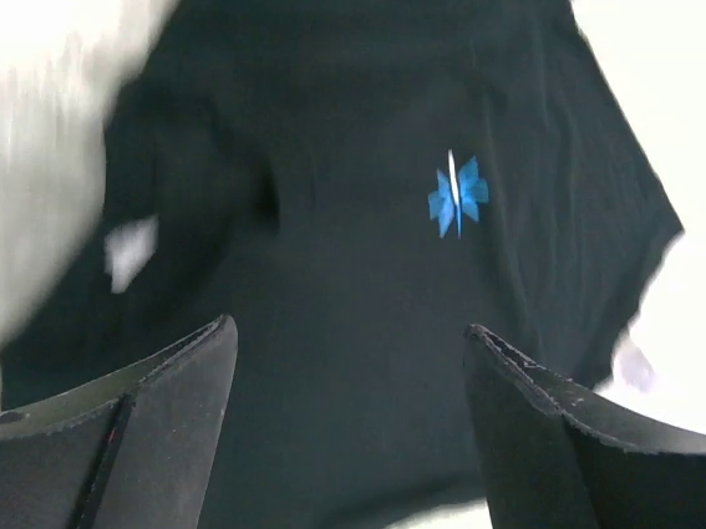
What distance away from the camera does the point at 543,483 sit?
0.263 ft

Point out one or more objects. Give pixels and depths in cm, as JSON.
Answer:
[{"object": "logo", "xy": [457, 197], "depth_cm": 36.9}]

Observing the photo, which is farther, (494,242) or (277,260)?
(494,242)

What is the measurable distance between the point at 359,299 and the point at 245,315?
0.087 metres

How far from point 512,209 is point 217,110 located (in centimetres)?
27.3

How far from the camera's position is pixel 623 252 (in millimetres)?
580

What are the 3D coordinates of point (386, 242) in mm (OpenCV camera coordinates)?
(24, -16, 341)

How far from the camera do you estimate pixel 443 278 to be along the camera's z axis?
0.393 metres

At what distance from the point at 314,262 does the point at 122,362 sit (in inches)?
4.82

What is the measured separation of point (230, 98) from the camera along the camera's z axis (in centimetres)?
24.1

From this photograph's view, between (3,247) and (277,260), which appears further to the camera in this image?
(277,260)

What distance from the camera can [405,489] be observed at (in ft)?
1.421

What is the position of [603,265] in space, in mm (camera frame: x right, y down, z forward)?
(294, 1, 561)

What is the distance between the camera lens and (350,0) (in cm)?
25.9

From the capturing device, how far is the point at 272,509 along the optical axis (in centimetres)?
35.4

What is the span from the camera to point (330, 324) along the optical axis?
33.8cm

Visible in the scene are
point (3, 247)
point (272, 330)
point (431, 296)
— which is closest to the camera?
point (3, 247)

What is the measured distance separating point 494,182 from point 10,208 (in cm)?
31.9
